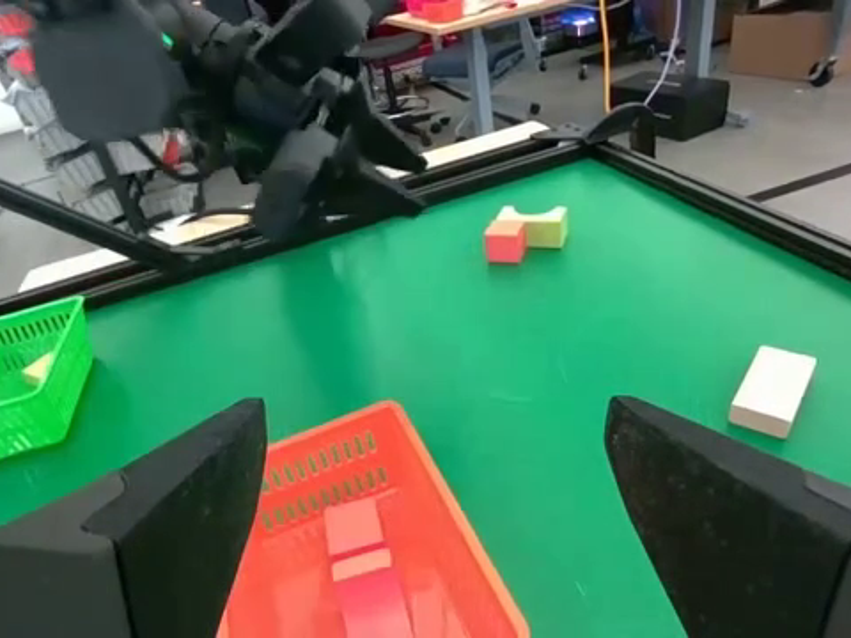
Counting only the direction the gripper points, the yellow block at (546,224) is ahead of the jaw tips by 41.3 centimetres.
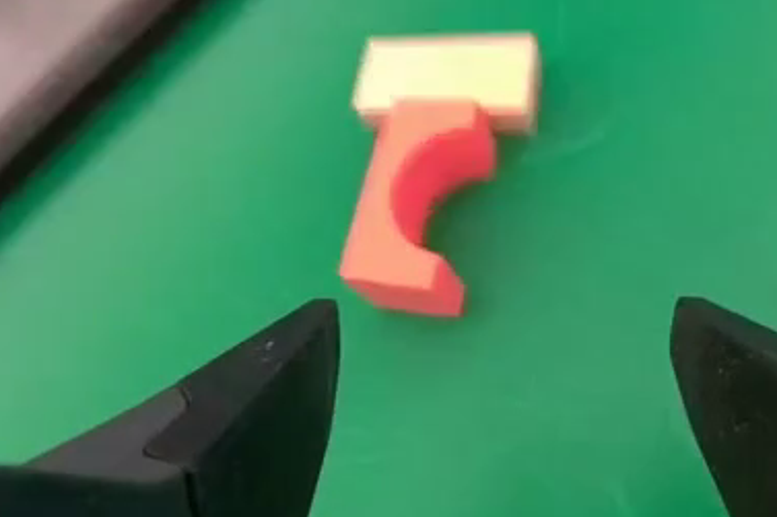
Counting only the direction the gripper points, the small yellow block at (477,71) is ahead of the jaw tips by 12.6 centimetres.
